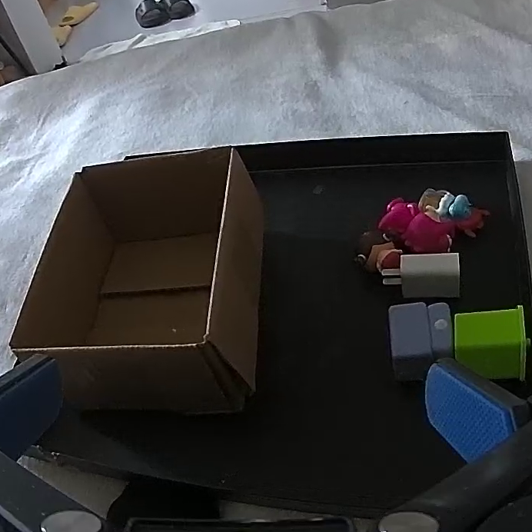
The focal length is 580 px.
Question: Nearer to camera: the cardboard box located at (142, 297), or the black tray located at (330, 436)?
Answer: the black tray

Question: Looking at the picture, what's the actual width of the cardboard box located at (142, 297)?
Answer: 16.8 centimeters

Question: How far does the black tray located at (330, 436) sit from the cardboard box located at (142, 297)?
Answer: 20.5 centimeters

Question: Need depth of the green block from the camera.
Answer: 32.9 centimeters

